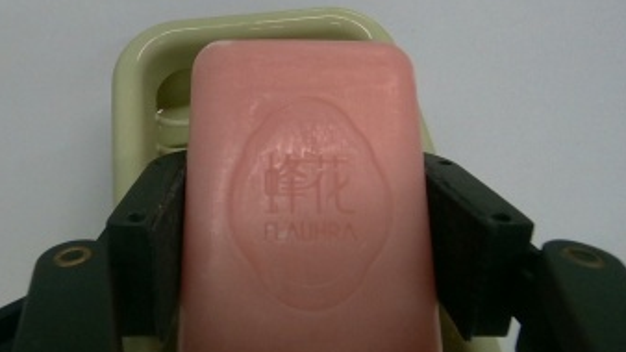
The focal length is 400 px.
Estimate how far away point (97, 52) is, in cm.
15.4
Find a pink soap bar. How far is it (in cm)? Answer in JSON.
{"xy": [308, 304], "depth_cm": 7.4}
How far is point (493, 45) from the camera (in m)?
0.162
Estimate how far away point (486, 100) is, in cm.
15.2
